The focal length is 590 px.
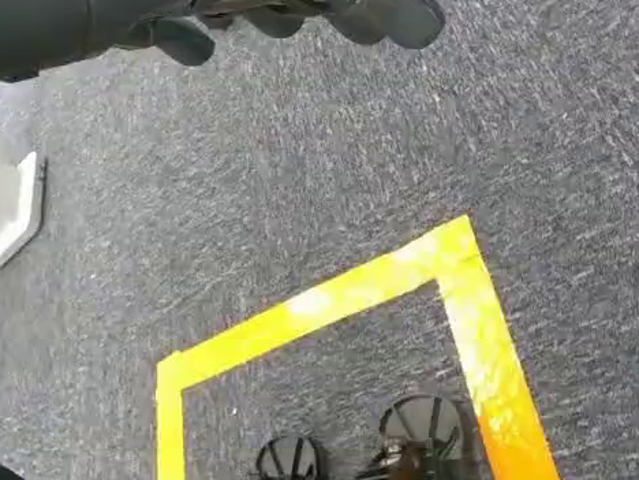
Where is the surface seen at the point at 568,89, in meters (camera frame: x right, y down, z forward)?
(0.271, -0.165, 0.642)

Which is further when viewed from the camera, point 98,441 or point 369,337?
point 98,441

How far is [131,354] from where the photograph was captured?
1.08 m

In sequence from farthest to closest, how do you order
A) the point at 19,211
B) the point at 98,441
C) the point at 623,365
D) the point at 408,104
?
the point at 19,211
the point at 98,441
the point at 408,104
the point at 623,365

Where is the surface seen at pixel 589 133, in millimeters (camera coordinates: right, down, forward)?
(280, -112, 616)

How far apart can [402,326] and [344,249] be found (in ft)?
0.46

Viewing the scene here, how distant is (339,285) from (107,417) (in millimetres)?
581

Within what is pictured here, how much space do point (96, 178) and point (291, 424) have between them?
2.751 feet

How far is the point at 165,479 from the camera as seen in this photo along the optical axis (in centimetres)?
94.5

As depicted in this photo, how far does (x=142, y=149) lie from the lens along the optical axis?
1237 mm

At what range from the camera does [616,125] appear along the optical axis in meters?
0.60

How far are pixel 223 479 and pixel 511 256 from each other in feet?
1.70

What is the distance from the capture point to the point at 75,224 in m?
1.36

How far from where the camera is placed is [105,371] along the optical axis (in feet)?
3.70

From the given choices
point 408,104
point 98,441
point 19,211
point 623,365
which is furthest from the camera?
point 19,211

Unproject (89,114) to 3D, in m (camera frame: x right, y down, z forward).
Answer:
(-0.598, -0.326, 1.473)

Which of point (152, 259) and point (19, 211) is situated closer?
point (152, 259)

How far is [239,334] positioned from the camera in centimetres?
90.1

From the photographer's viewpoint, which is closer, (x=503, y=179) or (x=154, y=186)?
(x=503, y=179)

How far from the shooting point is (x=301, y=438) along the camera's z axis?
772 mm

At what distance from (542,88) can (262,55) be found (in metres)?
0.54

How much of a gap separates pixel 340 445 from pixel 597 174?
43.0 cm

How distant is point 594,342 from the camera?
56.9 cm
